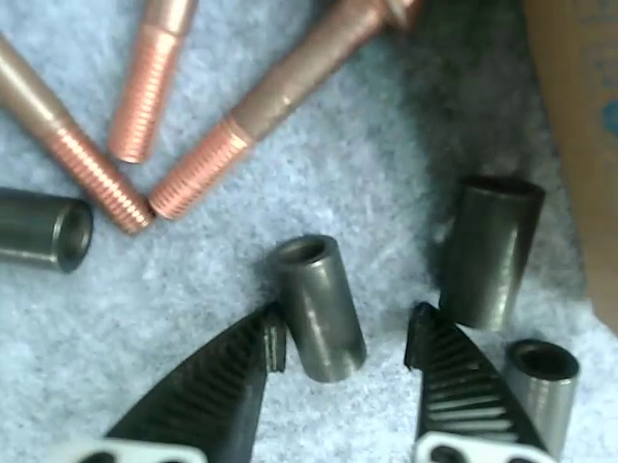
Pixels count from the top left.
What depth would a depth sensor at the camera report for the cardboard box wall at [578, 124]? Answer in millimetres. approximately 85 mm
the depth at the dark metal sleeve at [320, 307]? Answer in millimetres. approximately 100 mm
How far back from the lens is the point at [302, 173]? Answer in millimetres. approximately 105 mm
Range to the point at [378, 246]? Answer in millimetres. approximately 113 mm
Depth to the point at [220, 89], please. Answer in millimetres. approximately 98 mm
